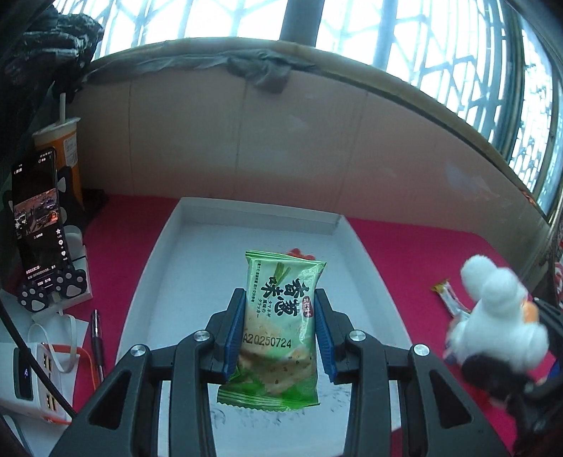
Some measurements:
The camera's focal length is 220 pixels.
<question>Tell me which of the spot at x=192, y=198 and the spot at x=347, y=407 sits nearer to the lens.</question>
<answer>The spot at x=347, y=407</answer>
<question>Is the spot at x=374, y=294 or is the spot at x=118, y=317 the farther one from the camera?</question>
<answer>The spot at x=374, y=294</answer>
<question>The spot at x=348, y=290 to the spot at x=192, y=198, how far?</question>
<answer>24.7 cm</answer>
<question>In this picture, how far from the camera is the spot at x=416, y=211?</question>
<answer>45.1 cm</answer>
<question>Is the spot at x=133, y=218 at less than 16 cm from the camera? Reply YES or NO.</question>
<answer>NO</answer>
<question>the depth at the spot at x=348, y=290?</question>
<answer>26.4 cm</answer>
